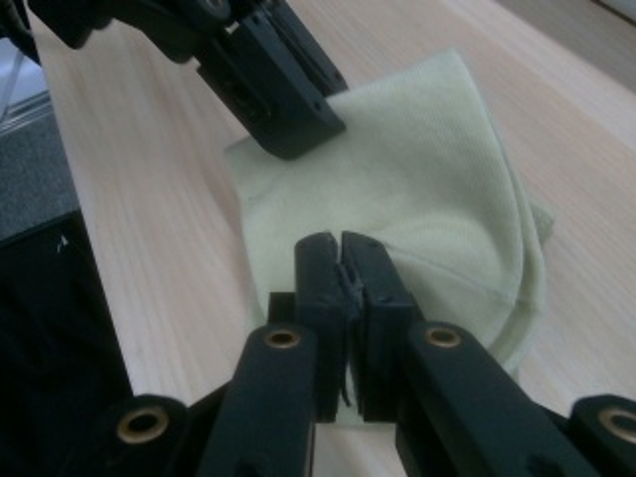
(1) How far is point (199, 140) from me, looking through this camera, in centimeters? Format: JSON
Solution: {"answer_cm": 18.1}
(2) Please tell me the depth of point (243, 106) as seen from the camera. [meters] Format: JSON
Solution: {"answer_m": 0.119}
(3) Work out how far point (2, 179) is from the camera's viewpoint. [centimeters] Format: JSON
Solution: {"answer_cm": 94.4}
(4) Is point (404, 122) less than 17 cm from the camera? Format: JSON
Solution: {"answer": true}
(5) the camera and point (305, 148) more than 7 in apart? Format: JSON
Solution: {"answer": false}
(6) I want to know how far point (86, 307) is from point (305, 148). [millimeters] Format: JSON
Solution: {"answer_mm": 174}
